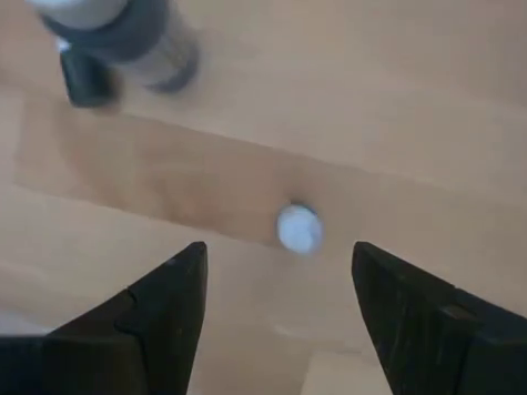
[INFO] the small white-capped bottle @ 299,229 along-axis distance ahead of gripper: 4.8 centimetres.
